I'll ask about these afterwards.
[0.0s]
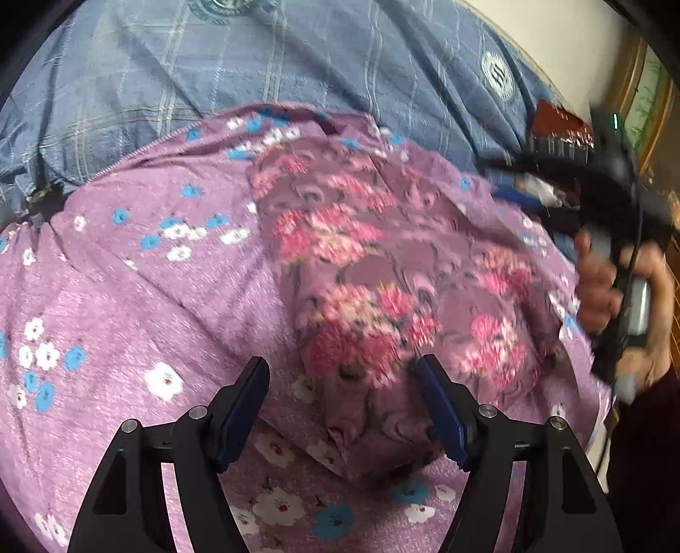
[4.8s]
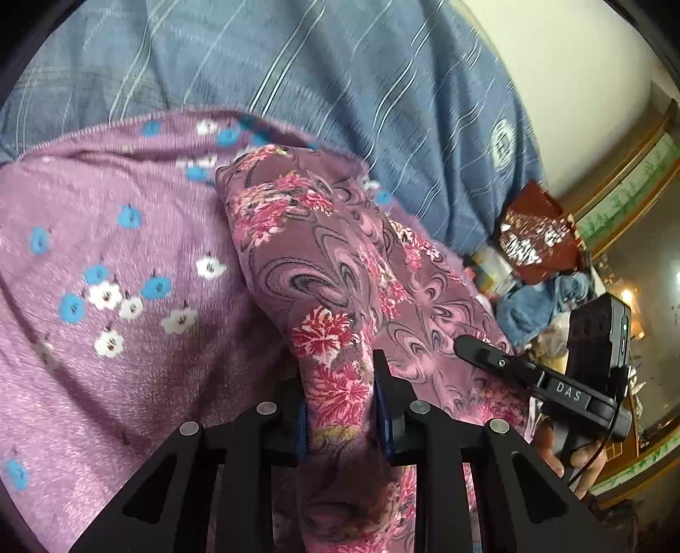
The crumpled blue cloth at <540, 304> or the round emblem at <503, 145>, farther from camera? The crumpled blue cloth is the farther one.
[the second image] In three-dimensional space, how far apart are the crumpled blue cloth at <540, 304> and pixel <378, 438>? I'd say 749 mm.
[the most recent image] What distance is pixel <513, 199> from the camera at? The camera is 553 mm from pixel <513, 199>.
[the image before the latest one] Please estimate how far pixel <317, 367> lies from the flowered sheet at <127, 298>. It comes to 138 mm.
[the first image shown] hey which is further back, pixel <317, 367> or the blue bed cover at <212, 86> I think the blue bed cover at <212, 86>.
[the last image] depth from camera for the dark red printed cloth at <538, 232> 558 mm.
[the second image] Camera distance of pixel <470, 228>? Somewhere near 527 mm.
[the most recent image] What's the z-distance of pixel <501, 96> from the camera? The depth is 337 mm.
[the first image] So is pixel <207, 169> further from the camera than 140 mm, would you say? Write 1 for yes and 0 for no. 1
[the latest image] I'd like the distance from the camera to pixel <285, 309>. That's 94 mm.
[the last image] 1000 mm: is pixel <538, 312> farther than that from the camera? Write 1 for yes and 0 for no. 0
